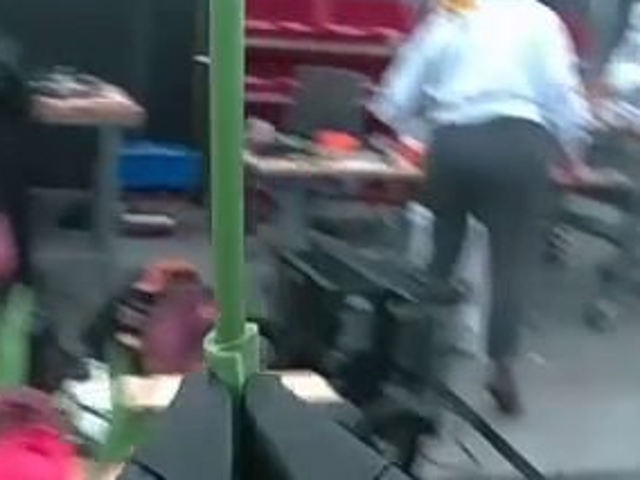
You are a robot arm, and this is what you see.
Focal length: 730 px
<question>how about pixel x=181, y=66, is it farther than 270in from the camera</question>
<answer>No.</answer>
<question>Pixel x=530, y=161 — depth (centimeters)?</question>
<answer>271.8cm.</answer>
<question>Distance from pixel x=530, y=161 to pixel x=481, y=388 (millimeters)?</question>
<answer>902mm.</answer>
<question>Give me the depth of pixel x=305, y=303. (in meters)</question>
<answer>2.536m.</answer>
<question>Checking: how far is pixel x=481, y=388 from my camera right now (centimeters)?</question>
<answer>300.1cm.</answer>
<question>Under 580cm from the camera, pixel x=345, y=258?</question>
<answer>Yes.</answer>
